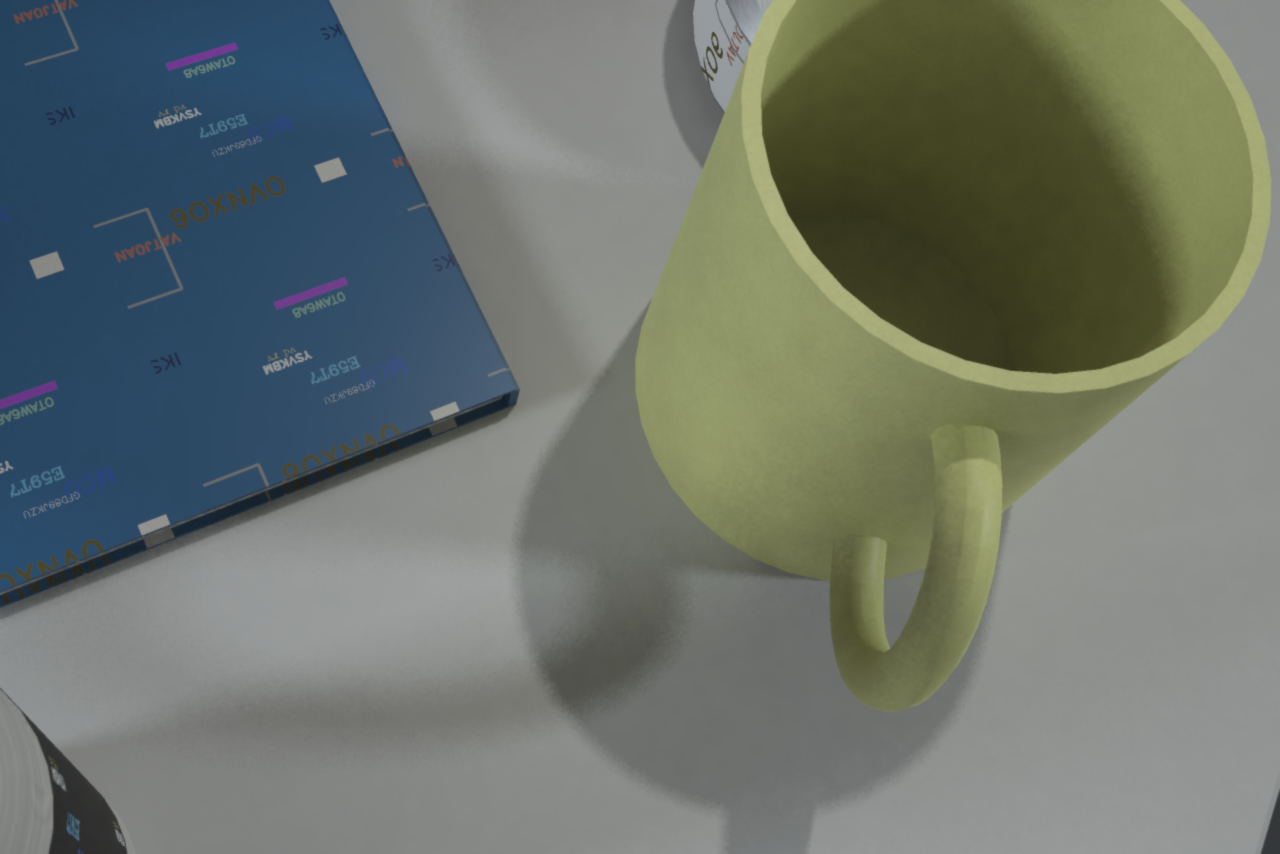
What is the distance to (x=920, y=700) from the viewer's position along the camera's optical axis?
10.33 inches

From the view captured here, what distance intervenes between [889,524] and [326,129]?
0.141 metres

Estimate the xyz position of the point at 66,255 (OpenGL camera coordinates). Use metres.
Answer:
(-0.111, 0.033, -0.318)

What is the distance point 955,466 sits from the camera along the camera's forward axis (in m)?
0.246

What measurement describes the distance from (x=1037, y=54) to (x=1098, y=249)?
0.040 metres

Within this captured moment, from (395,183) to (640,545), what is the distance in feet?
0.293

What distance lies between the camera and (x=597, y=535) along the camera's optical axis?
1.066 ft

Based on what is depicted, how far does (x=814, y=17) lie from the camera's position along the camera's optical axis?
273mm

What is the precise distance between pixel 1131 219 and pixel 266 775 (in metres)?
0.187

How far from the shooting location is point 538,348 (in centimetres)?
33.7

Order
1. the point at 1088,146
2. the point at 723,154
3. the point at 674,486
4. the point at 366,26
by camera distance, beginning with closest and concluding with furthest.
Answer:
the point at 723,154 → the point at 1088,146 → the point at 674,486 → the point at 366,26

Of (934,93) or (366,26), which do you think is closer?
(934,93)

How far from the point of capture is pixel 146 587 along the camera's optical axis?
1.007 feet

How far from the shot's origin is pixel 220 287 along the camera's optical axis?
1.053 ft

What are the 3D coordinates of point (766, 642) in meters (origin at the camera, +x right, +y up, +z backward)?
(0.025, -0.042, -0.322)

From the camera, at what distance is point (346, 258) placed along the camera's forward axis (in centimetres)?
32.7

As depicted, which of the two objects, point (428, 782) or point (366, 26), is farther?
point (366, 26)

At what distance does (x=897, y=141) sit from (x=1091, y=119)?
0.044 meters

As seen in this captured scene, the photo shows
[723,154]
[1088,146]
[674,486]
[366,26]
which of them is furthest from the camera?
[366,26]

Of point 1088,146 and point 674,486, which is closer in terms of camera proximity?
point 1088,146

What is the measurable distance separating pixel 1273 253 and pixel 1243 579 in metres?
0.080

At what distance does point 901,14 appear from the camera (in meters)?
0.287

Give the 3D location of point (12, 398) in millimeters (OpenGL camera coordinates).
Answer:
(-117, 5, -306)
